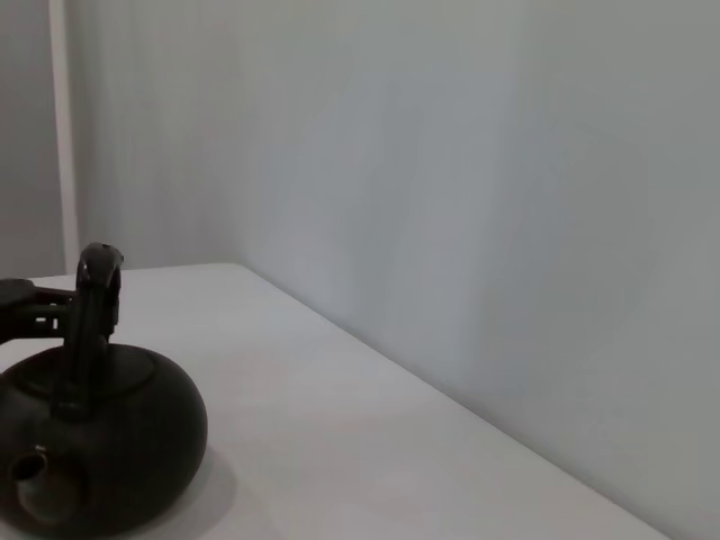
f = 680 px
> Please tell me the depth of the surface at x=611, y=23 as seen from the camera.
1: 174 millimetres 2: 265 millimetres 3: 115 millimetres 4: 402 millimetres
4: 402 millimetres
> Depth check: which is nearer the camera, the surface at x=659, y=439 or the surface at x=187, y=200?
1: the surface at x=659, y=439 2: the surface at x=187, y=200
1: the surface at x=659, y=439
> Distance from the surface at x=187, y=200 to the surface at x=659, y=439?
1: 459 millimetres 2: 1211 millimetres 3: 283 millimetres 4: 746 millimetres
4: 746 millimetres
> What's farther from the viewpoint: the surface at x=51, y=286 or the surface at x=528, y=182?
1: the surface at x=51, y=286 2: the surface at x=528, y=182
1: the surface at x=51, y=286
